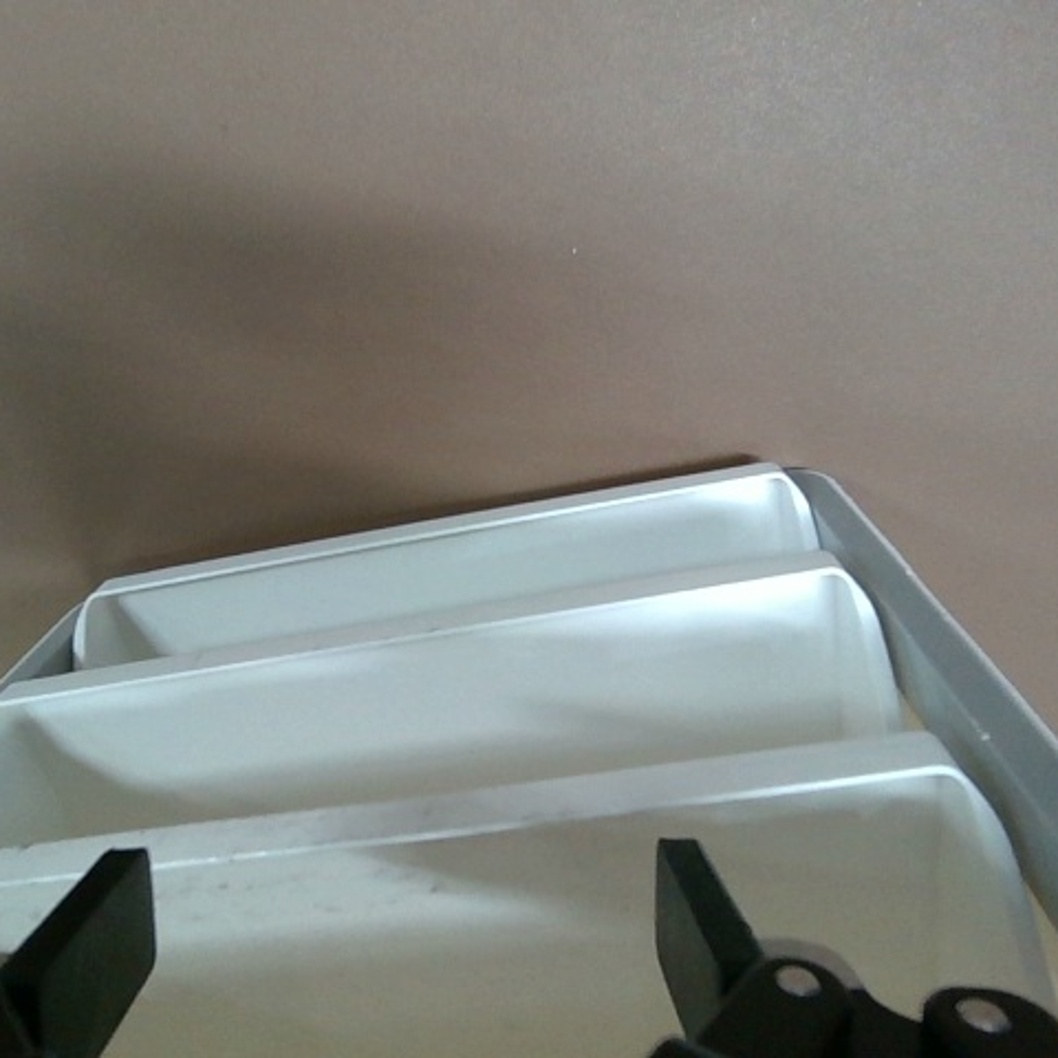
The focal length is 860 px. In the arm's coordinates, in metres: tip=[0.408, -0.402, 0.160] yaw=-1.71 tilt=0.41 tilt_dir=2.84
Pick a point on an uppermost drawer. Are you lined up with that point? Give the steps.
Uppermost drawer: pixel (413, 902)
Spot straight below the gripper: (414, 825)
Gap right in the picture ≈ 0.000 m
Gap up in the picture ≈ -0.019 m
Picture right, in the arm's axes = (cos(yaw), sin(yaw)) = (cos(-1.71), sin(-1.71)) = (-0.139, -0.990)
Picture up, in the arm's axes = (-sin(yaw), cos(yaw)) = (0.990, -0.139)
Move = gap right · picture right + gap up · picture up = 0.000 · (-0.139, -0.990) + (-0.019) · (0.990, -0.139) = (-0.019, 0.003) m
Goal = tip + move = (0.408, -0.402) + (-0.019, 0.003) = (0.389, -0.399) m
Distance to move = √((-0.019)² + 0.003²) = 0.019 m
Lined up (within 0.02 m)? 0.019 < 0.02, so yes
